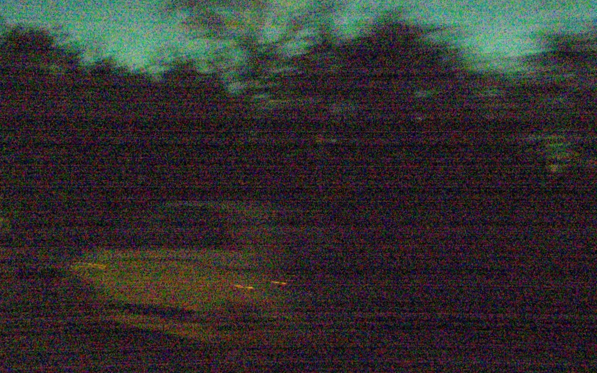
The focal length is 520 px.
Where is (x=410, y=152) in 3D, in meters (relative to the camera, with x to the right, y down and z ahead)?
(1.98, -0.58, 9.08)

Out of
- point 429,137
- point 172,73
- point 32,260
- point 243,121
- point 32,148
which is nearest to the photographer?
point 429,137

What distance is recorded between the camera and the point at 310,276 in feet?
15.6

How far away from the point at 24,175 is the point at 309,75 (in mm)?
11481

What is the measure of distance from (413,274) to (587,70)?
4482 millimetres

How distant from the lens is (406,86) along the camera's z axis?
8317mm

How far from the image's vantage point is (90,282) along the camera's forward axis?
21.5 feet

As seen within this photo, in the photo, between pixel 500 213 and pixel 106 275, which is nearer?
pixel 106 275

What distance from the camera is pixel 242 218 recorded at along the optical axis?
503 centimetres

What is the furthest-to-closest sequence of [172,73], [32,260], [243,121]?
[172,73]
[32,260]
[243,121]

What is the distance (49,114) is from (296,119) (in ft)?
24.1

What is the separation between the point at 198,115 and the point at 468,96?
5.26 meters

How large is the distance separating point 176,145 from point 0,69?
8.77 m

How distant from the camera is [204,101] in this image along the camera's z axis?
11.0 m

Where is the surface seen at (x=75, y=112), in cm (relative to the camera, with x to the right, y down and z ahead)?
(-535, -173, 1343)

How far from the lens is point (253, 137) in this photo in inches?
365

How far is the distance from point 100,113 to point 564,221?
9494mm

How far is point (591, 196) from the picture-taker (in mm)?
7027

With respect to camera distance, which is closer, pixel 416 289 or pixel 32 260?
pixel 416 289

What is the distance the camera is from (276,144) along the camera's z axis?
9039mm

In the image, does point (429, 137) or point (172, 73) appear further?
point (172, 73)

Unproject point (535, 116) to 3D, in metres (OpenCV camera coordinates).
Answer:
(3.74, -1.06, 7.93)

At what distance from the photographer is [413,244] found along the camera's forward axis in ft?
30.1
